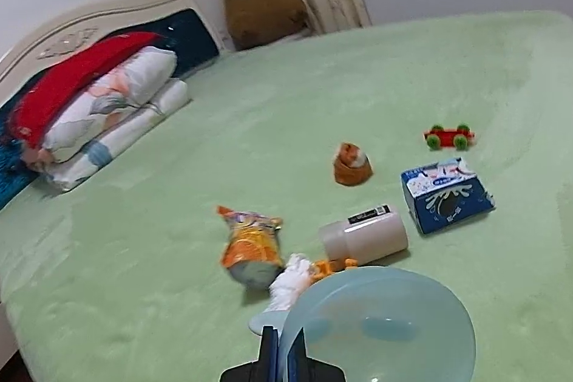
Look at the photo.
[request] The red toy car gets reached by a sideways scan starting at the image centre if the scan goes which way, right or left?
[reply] Right
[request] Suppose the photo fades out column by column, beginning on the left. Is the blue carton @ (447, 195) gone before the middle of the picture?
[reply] No
